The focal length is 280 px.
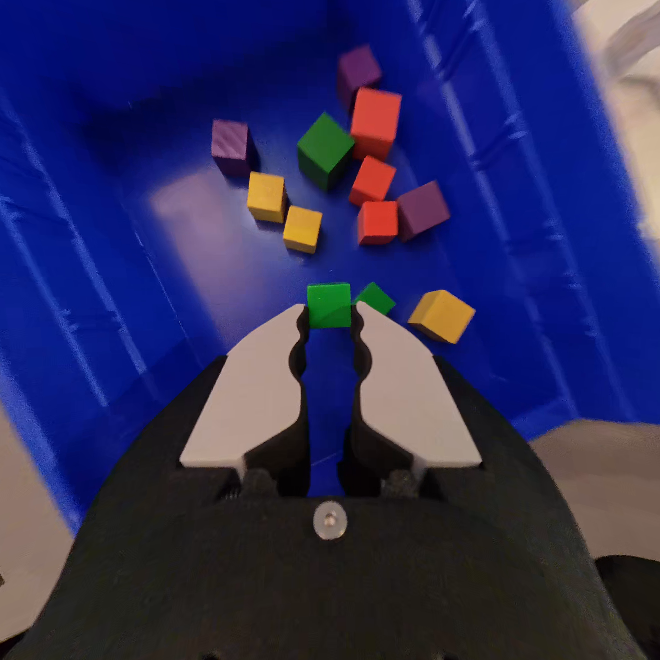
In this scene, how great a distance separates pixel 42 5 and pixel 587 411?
0.32 m

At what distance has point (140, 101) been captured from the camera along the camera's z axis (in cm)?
17.5

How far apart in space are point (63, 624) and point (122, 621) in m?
0.01

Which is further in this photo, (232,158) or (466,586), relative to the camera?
(232,158)

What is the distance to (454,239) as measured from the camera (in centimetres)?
17.7

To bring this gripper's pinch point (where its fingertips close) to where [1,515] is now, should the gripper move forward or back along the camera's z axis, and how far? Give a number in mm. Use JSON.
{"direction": "forward", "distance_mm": 37}

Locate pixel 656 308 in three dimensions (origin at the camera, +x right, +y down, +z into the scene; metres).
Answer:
(0.119, -0.008, 0.101)

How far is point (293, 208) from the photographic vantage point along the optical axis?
0.540ft

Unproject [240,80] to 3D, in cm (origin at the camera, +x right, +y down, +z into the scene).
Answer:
(-5.8, -16.2, 17.9)

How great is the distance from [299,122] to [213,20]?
0.208 ft

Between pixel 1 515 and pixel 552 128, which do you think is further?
pixel 1 515

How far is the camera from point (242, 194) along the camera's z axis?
7.19 inches

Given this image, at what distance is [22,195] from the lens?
4.43 inches

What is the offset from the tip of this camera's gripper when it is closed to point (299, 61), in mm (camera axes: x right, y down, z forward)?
(-21, -166, 39)

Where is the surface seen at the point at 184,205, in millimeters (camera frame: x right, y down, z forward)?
(-94, -81, 180)

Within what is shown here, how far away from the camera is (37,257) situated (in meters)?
0.11

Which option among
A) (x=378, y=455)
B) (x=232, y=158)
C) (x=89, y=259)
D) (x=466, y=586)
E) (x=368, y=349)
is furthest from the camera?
(x=232, y=158)

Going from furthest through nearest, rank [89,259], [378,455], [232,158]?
[232,158]
[89,259]
[378,455]

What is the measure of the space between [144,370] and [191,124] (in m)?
0.16

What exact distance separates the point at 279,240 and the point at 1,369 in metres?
0.14

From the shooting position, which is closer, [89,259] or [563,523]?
[563,523]

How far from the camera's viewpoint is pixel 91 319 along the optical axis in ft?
0.39

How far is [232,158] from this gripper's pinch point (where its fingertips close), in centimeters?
10.8

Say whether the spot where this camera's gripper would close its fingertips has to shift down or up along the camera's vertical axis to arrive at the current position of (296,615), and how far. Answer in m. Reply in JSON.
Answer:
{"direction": "down", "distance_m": 0.051}

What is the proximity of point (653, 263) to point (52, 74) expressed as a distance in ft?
0.93

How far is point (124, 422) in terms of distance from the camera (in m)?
0.11

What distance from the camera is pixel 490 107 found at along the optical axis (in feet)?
0.40
